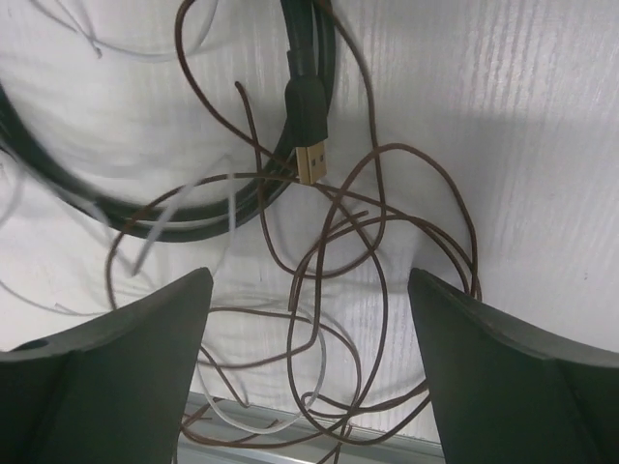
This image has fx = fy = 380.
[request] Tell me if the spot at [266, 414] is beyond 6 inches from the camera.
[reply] Yes.
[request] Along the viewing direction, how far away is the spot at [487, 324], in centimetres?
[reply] 9 centimetres.
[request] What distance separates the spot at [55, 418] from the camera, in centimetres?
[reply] 6 centimetres.
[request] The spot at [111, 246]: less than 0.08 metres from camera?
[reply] No.
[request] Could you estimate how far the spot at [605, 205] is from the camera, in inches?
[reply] 5 inches.
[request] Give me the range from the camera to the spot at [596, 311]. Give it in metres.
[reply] 0.14 metres.
